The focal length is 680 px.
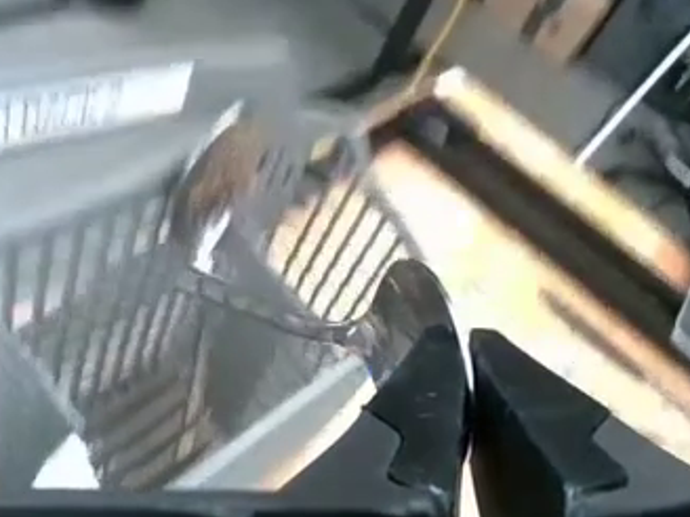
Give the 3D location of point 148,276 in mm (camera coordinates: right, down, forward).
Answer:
(-77, 7, 271)

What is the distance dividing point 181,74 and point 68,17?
199.0 centimetres

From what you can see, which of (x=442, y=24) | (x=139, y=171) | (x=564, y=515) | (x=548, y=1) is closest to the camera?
(x=564, y=515)

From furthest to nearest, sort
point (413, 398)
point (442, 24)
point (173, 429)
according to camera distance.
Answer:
1. point (442, 24)
2. point (173, 429)
3. point (413, 398)

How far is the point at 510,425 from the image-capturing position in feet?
0.24

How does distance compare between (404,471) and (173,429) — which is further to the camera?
(173,429)

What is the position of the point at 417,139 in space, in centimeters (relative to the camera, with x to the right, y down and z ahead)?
(6.4, -10.4, 59.4)

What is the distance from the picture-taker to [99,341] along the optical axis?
0.28 meters

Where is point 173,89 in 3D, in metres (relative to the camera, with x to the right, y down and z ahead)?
(-0.053, -0.053, 0.215)

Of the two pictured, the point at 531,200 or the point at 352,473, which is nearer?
the point at 352,473

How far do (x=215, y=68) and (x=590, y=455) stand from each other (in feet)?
0.62

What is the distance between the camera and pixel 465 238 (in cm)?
54.2

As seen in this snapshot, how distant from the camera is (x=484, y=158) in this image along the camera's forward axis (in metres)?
0.61

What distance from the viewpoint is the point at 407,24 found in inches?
88.13

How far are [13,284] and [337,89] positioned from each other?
6.892 ft

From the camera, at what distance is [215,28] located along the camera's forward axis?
86.71 inches

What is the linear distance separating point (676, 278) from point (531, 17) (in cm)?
280.4

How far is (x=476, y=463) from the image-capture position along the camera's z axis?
88 millimetres

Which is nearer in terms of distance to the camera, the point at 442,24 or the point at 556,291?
the point at 556,291

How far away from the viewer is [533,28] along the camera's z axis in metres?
3.12

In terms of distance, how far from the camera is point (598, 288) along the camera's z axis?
1.817 ft

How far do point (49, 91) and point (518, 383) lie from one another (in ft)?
0.50

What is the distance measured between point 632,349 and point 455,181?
199 mm
